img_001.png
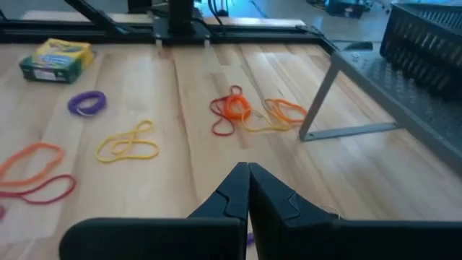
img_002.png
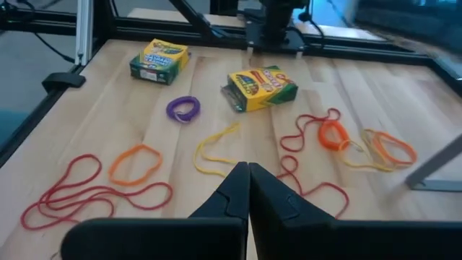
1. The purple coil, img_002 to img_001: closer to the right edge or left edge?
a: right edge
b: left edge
b
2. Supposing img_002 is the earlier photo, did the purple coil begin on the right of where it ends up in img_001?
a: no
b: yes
b
